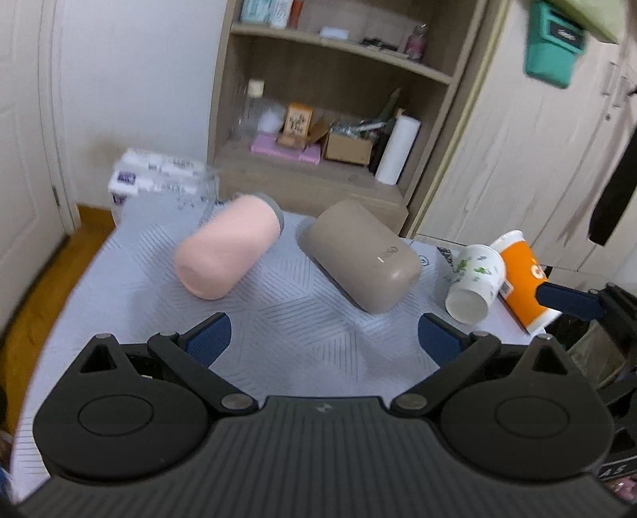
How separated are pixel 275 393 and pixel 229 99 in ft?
2.008

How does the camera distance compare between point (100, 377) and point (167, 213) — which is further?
point (167, 213)

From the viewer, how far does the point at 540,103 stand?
43.3cm

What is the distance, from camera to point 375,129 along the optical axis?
0.753 m

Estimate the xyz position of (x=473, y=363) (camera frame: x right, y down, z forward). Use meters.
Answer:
(0.044, 0.034, 0.073)

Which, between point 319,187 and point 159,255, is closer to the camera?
point 159,255

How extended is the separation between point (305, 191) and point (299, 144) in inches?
5.78

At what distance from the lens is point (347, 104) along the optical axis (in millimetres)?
771

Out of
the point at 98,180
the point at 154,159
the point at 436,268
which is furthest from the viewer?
the point at 98,180

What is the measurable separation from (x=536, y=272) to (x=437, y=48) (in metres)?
0.565

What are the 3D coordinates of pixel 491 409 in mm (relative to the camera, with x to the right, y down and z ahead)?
(37, 36, 51)

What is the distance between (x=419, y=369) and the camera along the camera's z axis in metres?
0.244

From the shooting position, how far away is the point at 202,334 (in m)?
0.109

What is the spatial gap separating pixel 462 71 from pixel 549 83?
0.649 ft

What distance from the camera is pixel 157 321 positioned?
0.697 feet

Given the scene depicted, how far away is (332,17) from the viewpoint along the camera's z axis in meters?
0.607

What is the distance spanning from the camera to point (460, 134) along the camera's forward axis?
1.665ft
